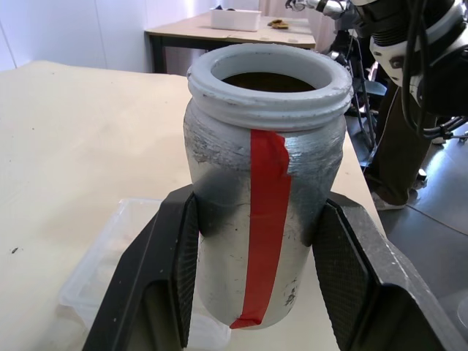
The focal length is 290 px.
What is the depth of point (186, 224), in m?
0.074
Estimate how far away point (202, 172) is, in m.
0.074
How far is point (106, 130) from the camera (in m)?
0.461
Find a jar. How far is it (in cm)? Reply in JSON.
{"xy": [264, 149], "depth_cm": 6.4}
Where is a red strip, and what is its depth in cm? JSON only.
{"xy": [270, 180], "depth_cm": 6.7}
